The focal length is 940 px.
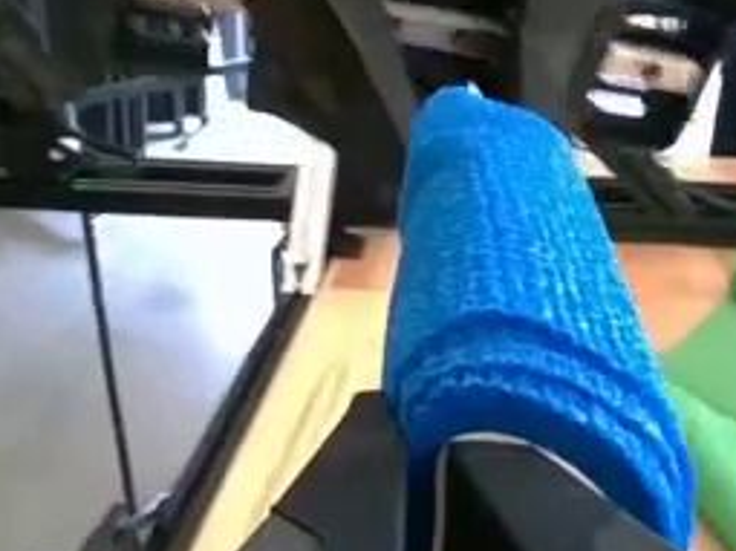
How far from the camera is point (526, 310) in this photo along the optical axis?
9.8 centimetres

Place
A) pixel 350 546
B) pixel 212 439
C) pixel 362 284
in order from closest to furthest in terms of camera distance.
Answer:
pixel 350 546, pixel 212 439, pixel 362 284

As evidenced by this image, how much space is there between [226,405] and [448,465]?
38.4 centimetres

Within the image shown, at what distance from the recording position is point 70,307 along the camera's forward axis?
212.3cm

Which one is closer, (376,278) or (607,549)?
(607,549)

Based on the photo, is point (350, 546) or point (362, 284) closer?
point (350, 546)

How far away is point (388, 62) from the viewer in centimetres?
20.8

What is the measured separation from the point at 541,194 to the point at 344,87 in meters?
0.097

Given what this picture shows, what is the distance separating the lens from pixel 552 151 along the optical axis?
142mm

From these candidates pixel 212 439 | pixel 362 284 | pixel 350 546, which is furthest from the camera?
pixel 362 284

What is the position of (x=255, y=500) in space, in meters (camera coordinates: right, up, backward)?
(-0.048, -0.095, -0.395)

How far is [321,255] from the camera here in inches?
23.24

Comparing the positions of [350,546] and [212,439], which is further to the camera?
[212,439]

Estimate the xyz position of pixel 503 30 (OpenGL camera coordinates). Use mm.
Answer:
(35, 64, -243)

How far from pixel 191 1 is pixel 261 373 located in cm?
27.2

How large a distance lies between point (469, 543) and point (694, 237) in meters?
0.581

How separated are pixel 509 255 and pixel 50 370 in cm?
190.8

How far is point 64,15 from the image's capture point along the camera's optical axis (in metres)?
2.562

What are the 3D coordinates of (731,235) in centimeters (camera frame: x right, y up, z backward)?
(23.7, 2.7, -61.9)

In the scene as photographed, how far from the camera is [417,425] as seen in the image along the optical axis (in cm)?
9.3

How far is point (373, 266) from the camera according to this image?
0.601 m

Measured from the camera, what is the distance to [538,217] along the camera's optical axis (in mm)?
118
